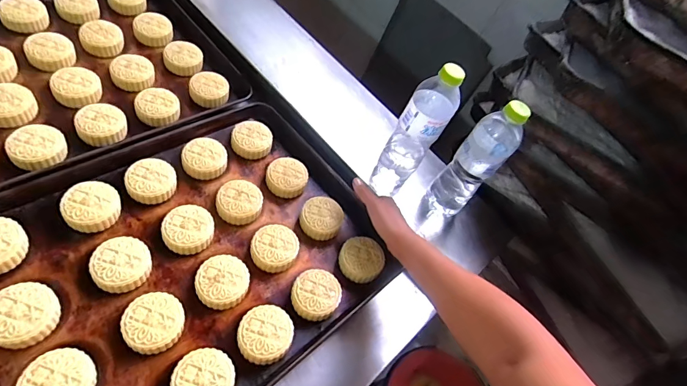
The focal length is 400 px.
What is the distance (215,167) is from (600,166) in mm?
638

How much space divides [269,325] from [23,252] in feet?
1.025

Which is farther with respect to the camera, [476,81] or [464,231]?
[476,81]

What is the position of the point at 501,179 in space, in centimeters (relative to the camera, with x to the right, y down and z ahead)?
(33.4, -2.8, 84.2)

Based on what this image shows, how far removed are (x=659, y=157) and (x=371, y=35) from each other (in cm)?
97.8

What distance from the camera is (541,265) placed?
2.812ft

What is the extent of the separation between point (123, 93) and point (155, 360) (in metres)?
0.446

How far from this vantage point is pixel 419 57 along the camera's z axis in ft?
4.194

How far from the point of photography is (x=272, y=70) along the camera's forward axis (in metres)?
0.770

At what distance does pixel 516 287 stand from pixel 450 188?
0.416 m

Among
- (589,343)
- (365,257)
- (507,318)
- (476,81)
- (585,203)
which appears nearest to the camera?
(507,318)

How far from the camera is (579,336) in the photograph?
881 mm

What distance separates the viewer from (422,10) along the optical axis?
4.026 ft

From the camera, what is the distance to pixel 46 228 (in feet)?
1.716

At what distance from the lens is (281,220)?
0.629 m

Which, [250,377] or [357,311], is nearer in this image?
[250,377]

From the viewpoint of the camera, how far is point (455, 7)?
47.03 inches

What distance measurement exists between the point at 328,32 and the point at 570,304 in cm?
119.7

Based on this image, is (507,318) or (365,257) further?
(365,257)

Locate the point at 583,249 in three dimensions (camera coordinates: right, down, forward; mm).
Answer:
(467, 109, 773)

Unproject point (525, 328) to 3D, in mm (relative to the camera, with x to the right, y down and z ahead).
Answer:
(187, 140, 409)

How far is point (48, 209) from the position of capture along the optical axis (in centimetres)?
53.3

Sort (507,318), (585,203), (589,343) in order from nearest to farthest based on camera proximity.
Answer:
(507,318)
(585,203)
(589,343)
